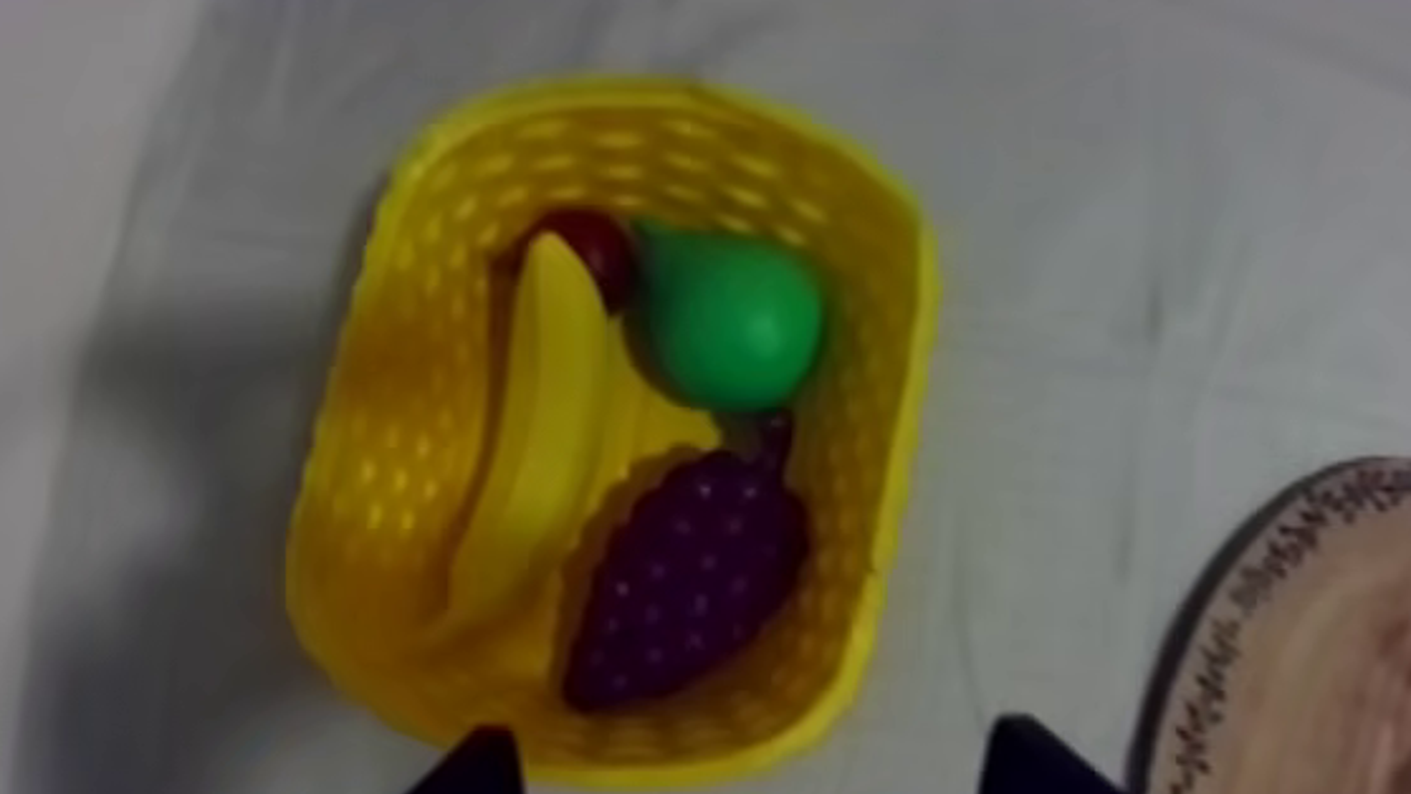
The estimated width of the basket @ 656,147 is 0.187 m.
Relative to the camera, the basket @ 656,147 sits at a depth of 0.331 m.
